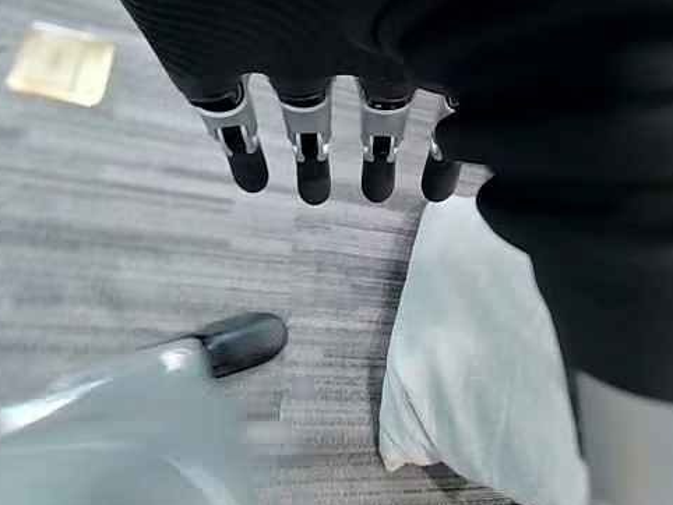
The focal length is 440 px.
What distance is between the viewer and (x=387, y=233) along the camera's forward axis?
67.0 cm

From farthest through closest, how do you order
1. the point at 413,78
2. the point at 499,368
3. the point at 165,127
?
the point at 165,127 → the point at 499,368 → the point at 413,78

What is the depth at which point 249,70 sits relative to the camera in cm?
10.9

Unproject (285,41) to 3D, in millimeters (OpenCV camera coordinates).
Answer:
(-10, -44, 95)

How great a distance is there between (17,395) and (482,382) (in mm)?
536

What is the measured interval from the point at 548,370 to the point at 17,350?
60.0 cm

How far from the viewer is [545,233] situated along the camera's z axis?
0.199ft

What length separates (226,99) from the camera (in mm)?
135

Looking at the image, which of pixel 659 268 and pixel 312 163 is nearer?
pixel 659 268

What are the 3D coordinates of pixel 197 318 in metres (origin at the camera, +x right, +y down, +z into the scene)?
(-0.180, 0.087, 0.583)

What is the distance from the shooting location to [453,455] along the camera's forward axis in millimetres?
497

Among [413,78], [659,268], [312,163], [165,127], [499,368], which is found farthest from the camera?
[165,127]

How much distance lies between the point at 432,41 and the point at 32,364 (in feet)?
2.058

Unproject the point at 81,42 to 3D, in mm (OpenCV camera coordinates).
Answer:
(-362, -300, 667)

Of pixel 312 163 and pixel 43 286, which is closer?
pixel 312 163

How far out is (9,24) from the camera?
656 millimetres

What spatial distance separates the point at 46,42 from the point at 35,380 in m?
0.464

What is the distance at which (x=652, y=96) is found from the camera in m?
0.044

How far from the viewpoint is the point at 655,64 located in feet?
0.142

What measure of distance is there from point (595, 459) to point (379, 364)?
21.89 inches

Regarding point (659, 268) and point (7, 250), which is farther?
point (7, 250)

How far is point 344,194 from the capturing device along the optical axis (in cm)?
67.6

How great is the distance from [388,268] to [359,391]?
183 millimetres
